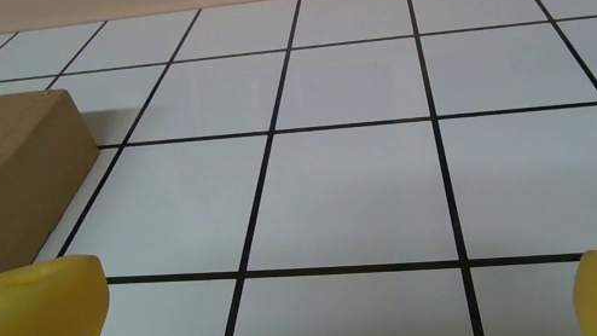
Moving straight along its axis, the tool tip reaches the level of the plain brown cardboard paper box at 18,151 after 13.4 centimeters.
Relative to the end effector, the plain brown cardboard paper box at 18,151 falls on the left.
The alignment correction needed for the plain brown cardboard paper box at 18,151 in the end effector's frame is 15.9 centimeters to the left and 5.6 centimeters down.
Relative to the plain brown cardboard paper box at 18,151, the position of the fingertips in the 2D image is lower.
